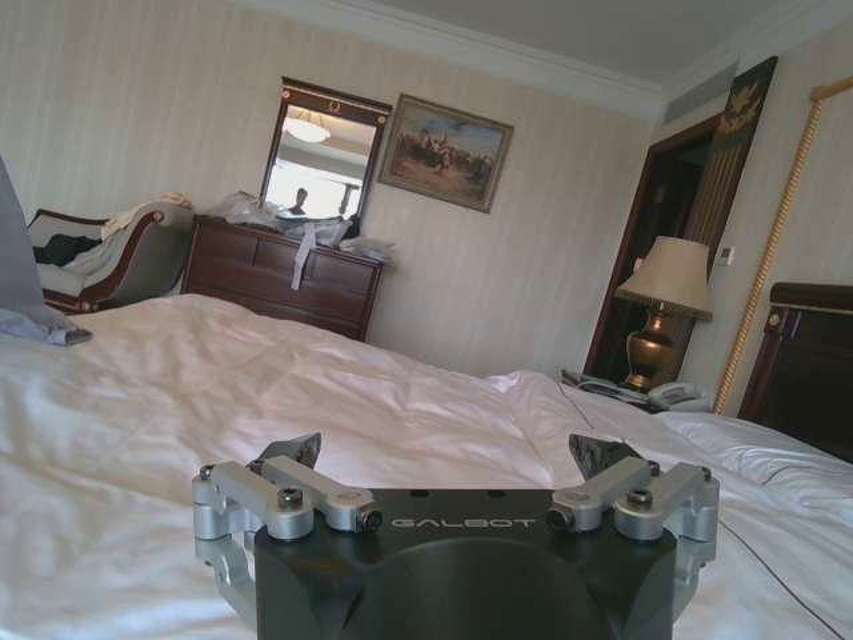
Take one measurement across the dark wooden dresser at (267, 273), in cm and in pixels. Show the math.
Actual span ≈ 113.5 cm
Opposite edges: (191, 253), (372, 301)
Apparent span = √((372 - 191)² + (301 - 253)²) = 187 px
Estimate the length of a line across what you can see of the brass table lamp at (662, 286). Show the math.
Actual span ≈ 58.7 cm
Opposite edges: (659, 236), (667, 361)
Apparent span = √((667 - 659)² + (361 - 236)²) = 125 px
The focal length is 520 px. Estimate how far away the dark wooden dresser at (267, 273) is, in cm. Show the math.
Depth = focal length · actual span / apparent span = 520 · 113.5 / 187 = 315.6 cm
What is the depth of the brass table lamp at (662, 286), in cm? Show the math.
Depth = focal length · actual span / apparent span = 520 · 58.7 / 125 = 244.2 cm
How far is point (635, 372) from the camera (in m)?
2.498
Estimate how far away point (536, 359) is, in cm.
382.4
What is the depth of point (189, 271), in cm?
317.7
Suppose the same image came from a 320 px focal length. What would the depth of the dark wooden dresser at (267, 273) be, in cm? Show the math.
Depth = focal length · actual span / apparent span = 320 · 113.5 / 187 = 194.2 cm
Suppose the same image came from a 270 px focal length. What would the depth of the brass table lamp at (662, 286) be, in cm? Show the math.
Depth = focal length · actual span / apparent span = 270 · 58.7 / 125 = 126.8 cm
